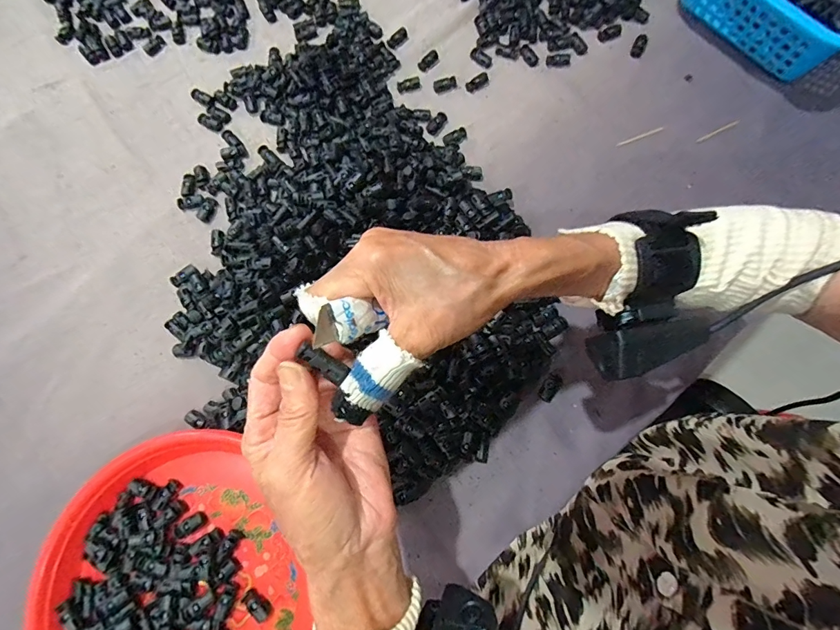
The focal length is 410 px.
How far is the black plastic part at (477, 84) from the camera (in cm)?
48.4
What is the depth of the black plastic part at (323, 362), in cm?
19.8
